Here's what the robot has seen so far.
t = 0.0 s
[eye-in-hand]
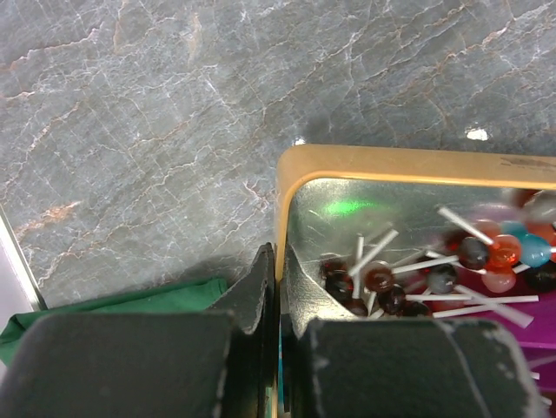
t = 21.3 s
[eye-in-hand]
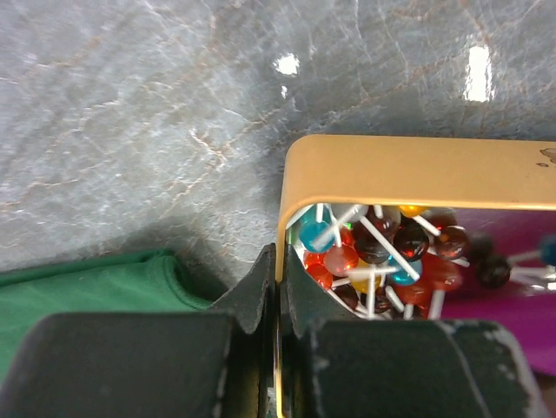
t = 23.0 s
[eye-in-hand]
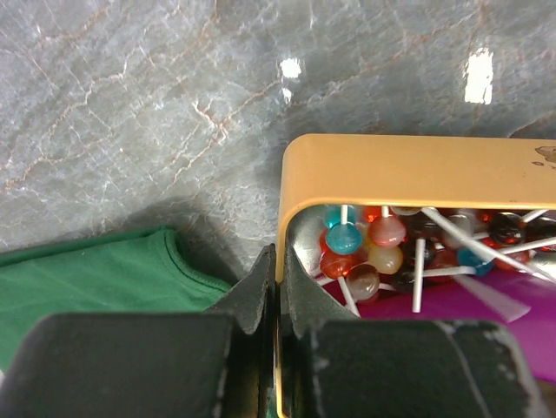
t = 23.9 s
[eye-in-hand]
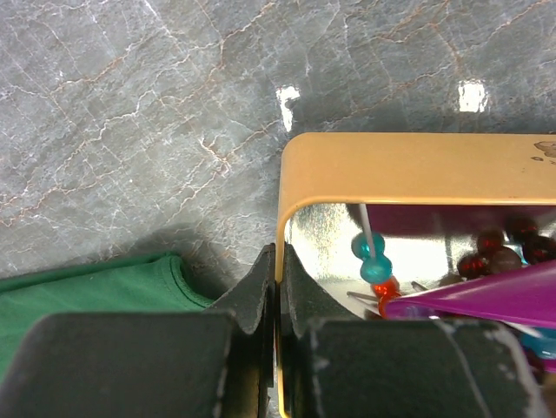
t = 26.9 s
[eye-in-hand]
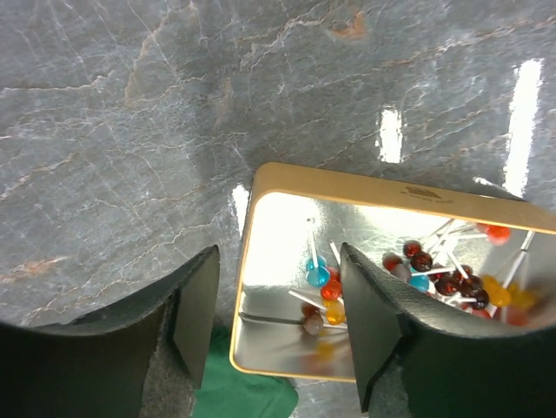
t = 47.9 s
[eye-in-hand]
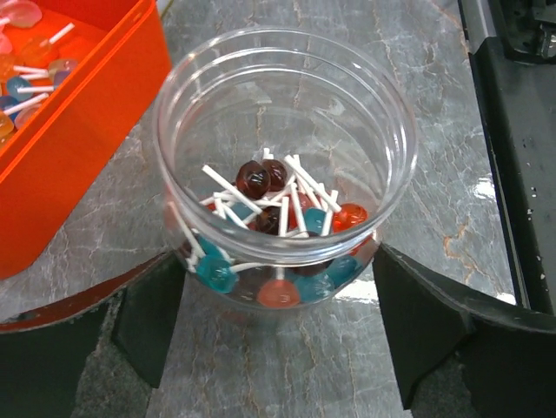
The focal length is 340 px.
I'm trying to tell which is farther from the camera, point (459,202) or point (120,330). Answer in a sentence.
Out of point (459,202) and point (120,330), the one further from the camera is point (459,202).
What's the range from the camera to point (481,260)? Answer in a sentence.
Relative to the camera, point (481,260) sits at a depth of 21.0 cm.
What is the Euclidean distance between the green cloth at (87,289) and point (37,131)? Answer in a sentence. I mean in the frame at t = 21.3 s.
distance from the green cloth at (87,289) to point (37,131) is roughly 8.6 cm
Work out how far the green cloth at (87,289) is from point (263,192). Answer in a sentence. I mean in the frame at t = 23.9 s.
Measured in 3D, the distance from the green cloth at (87,289) to point (263,192) is 11.9 cm.
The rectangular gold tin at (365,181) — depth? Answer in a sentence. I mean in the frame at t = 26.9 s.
The camera sees the rectangular gold tin at (365,181) at a depth of 19.7 cm.
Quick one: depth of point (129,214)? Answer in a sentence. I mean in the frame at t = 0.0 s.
The distance from the camera to point (129,214) is 24.2 cm.
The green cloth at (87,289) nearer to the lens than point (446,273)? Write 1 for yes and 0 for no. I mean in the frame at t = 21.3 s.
0
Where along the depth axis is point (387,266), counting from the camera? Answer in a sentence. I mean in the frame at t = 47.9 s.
The picture puts point (387,266) at a depth of 13.0 cm.
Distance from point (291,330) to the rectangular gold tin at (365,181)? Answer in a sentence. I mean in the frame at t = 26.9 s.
The direct distance between the rectangular gold tin at (365,181) and point (291,330) works out to 12.1 cm.
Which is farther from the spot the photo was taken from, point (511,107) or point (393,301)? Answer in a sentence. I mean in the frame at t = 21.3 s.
Comparing how far point (511,107) and point (393,301) are from the camera, the farther is point (393,301).
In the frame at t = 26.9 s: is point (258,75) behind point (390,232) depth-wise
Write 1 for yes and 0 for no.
0
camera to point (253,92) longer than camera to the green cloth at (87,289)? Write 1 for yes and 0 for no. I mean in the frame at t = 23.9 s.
0
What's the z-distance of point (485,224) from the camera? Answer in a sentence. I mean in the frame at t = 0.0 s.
Point (485,224) has a depth from the camera of 17.7 cm.
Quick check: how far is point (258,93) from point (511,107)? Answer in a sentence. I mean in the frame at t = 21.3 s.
Point (258,93) and point (511,107) are 10.2 cm apart.
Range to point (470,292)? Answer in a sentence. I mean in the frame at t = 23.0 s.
The depth of point (470,292) is 15.4 cm.
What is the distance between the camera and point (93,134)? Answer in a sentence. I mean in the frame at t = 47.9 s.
Along the camera's viewing axis, point (93,134) is 19.0 cm out.
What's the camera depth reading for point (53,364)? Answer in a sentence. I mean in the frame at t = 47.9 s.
The distance from the camera to point (53,364) is 6.3 cm.
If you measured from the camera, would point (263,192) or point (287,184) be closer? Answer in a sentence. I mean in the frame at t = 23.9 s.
Between point (263,192) and point (287,184), the one that comes first in depth is point (287,184).
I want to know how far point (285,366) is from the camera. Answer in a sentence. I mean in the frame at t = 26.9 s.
In camera coordinates, point (285,366) has a depth of 20.6 cm.
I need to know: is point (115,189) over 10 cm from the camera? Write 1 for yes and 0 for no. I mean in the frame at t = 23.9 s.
1
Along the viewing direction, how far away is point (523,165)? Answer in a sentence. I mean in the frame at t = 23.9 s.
Point (523,165) is at a depth of 11.6 cm.
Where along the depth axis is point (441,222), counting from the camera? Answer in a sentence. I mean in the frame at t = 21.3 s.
The depth of point (441,222) is 15.8 cm.
